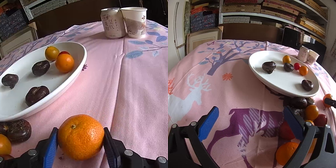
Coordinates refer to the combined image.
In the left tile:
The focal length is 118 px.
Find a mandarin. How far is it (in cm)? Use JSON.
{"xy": [81, 137], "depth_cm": 9.4}
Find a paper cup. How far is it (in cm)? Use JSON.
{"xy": [135, 22], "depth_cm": 22.2}
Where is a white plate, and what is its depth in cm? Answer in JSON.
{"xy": [4, 108], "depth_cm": 20.8}
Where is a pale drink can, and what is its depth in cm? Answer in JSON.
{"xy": [112, 23], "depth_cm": 25.6}
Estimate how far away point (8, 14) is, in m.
0.956
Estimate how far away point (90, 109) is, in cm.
15.8
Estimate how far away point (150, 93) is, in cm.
13.7
